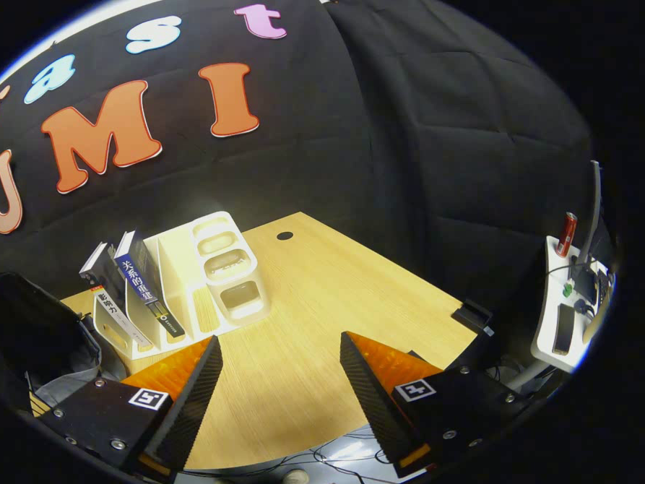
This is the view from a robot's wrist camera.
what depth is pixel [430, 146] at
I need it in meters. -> 0.646
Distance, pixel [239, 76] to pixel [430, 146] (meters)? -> 0.653
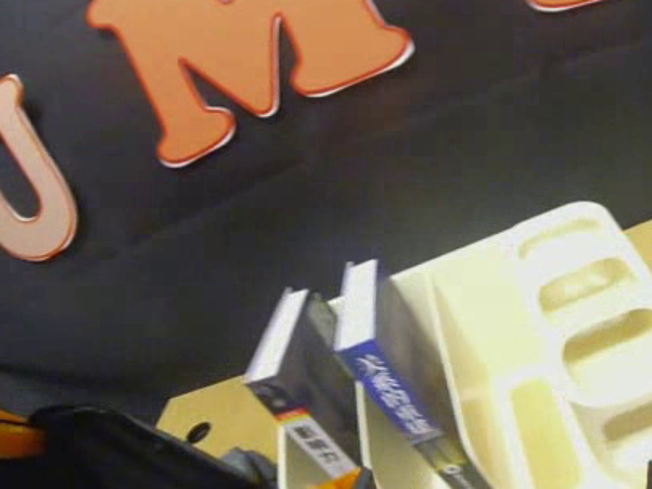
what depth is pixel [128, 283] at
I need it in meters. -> 0.789
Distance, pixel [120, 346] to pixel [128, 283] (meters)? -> 0.162
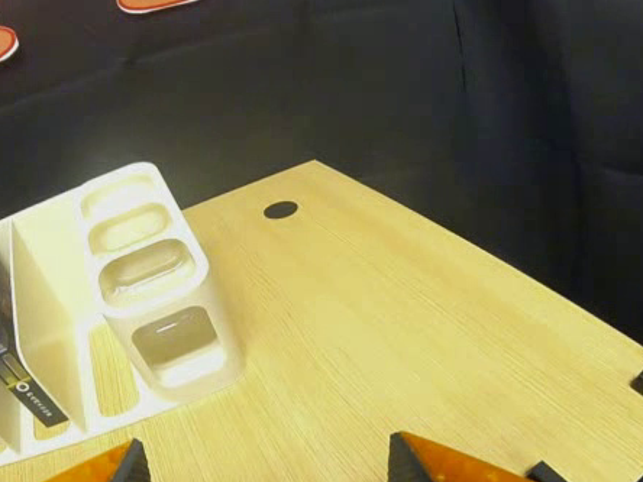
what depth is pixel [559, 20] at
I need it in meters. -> 0.589
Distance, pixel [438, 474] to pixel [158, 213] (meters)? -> 0.391
